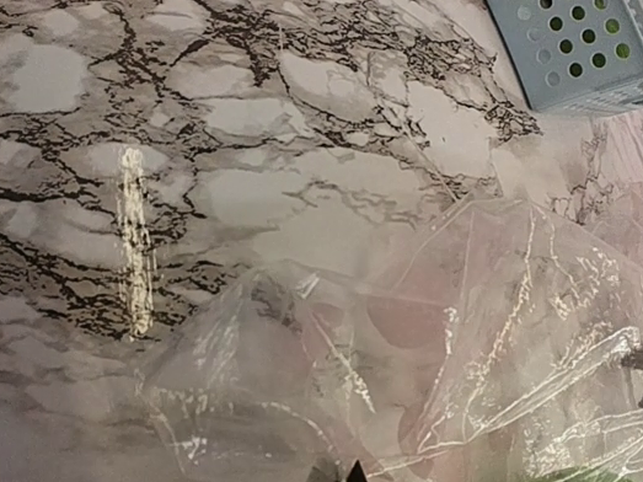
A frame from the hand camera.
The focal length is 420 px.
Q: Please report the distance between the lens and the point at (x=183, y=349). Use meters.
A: Depth: 0.095 m.
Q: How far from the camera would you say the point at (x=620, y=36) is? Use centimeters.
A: Roughly 16.0 cm from the viewpoint.
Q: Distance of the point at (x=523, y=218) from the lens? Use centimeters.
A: I'd estimate 19.4 cm.
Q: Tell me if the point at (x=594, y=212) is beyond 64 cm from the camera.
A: No.
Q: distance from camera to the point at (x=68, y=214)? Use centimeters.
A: The depth is 8.5 cm.
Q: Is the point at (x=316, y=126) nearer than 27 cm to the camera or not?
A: Yes.
